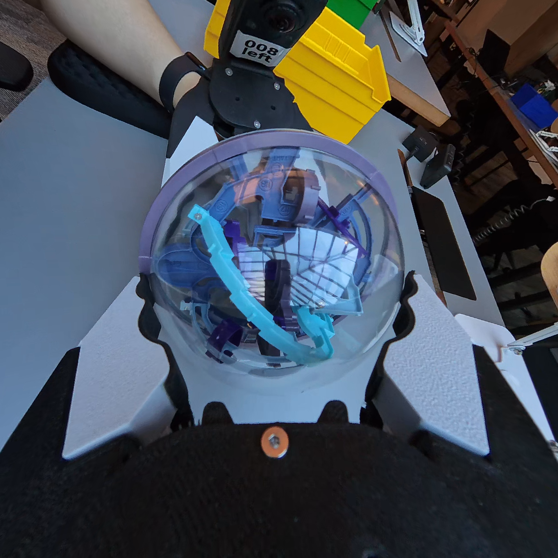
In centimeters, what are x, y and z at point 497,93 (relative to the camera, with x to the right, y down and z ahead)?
(146.5, -124.6, 157.2)

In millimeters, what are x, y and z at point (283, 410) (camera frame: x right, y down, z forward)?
(4, 124, 221)

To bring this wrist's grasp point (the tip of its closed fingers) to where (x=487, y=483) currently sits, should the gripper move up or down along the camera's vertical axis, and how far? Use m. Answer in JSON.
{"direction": "down", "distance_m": 0.054}

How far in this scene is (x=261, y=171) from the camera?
11.3 centimetres

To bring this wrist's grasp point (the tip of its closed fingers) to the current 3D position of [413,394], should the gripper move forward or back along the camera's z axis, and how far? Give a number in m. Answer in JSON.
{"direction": "back", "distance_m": 0.090}

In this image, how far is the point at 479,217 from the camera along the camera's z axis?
211.2cm

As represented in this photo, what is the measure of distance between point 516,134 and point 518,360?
2.053 metres

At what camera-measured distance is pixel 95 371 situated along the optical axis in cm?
6.9

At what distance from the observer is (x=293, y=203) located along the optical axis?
0.375ft

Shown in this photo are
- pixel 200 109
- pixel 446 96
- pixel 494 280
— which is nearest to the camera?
pixel 200 109

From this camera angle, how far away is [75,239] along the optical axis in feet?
0.683

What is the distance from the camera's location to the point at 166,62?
25.1 centimetres

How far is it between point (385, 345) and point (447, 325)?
0.093 feet

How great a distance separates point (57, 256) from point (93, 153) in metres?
0.123

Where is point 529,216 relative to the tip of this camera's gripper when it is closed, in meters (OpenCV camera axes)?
(1.487, -0.354, 1.232)

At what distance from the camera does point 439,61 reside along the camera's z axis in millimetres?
3082

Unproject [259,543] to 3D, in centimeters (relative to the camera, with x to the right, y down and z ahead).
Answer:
(-0.3, 4.3, 3.8)

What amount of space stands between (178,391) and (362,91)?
0.479m

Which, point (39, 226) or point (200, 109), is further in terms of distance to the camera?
point (39, 226)

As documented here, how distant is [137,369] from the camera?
7.0cm

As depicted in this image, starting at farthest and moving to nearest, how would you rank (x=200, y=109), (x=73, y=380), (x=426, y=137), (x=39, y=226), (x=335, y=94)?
1. (x=426, y=137)
2. (x=335, y=94)
3. (x=39, y=226)
4. (x=200, y=109)
5. (x=73, y=380)

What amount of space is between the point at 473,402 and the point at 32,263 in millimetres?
283

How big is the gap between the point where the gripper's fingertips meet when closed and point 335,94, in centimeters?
38.2

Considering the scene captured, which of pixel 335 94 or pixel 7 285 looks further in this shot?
pixel 335 94

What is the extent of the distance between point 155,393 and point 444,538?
67mm

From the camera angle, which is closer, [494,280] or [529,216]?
[529,216]

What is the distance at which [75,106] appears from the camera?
0.854 feet
